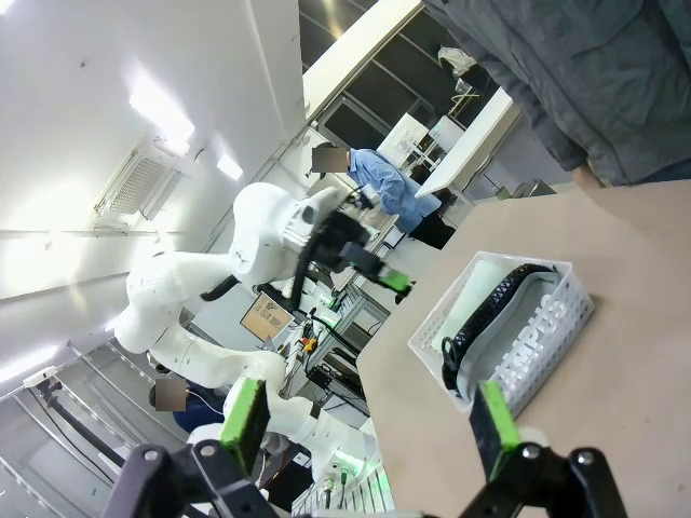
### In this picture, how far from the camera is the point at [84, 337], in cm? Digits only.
329.9

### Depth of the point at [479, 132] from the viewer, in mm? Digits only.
2180

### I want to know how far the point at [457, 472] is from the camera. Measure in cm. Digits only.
43.8

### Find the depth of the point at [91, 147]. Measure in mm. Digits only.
1920

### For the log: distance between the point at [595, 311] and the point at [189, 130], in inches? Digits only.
123.1

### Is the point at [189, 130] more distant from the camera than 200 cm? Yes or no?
yes

